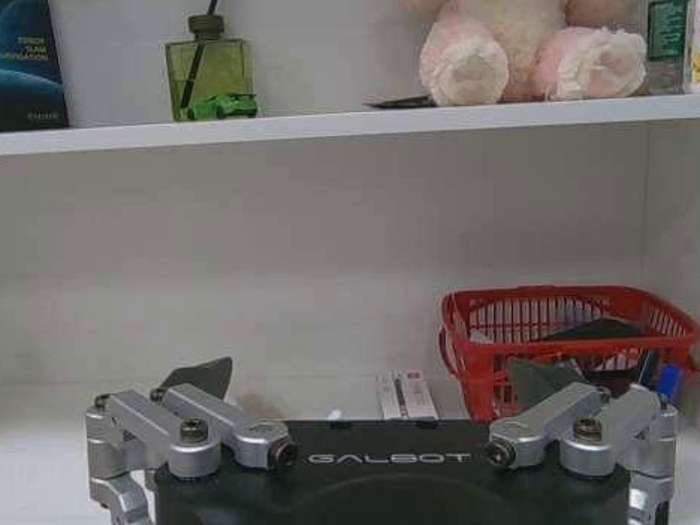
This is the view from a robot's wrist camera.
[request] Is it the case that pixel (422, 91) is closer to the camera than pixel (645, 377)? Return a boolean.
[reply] false
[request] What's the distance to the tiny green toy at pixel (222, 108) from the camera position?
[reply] 49.3cm
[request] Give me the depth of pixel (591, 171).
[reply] 67.8cm
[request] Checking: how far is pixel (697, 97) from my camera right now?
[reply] 44.1cm
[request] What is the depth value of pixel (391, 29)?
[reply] 64.2cm
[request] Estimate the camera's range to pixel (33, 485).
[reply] 55.8cm
